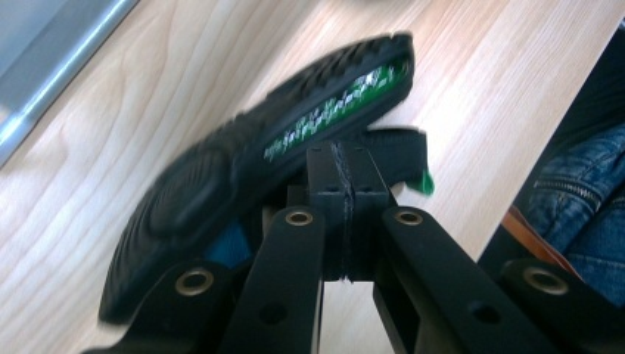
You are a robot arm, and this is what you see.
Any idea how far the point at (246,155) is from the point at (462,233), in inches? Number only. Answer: 6.5
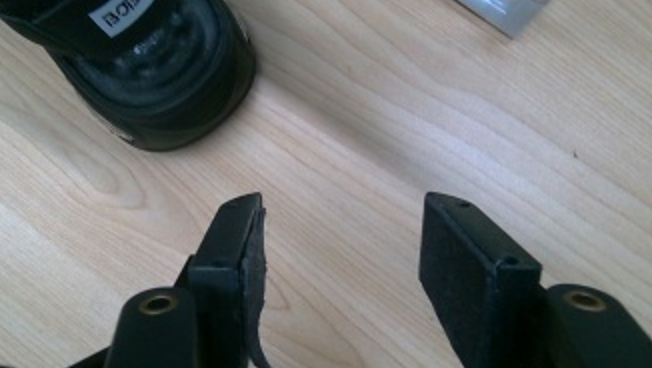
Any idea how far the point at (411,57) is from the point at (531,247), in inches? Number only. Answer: 3.9
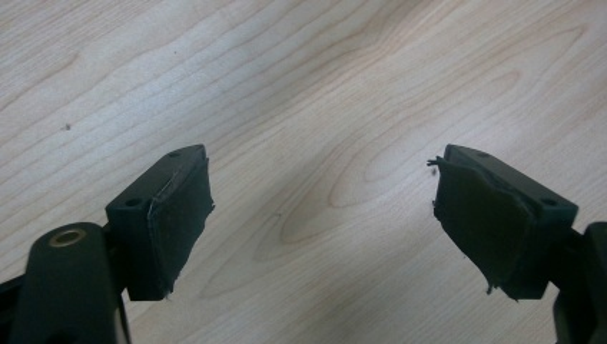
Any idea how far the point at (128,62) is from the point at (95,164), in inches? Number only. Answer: 2.0
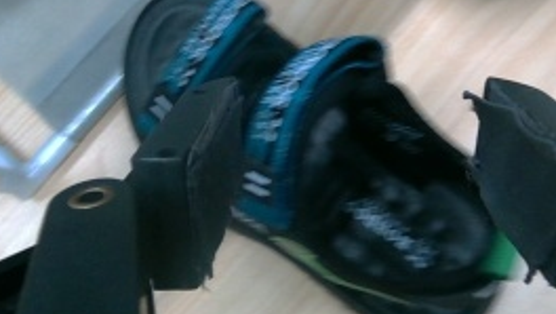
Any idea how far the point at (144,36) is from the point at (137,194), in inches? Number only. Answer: 5.7
